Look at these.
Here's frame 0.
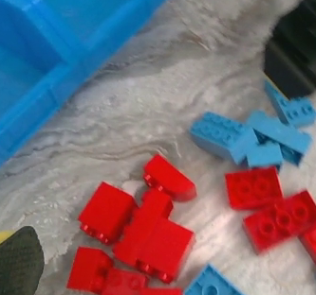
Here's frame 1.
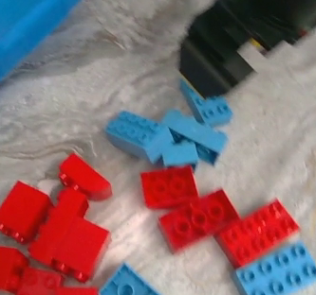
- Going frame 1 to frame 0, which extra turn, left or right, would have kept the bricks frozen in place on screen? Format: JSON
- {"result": "right"}
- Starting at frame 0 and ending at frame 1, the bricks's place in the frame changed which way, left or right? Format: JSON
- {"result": "left"}
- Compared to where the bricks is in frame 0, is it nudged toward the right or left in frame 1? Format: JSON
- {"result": "left"}
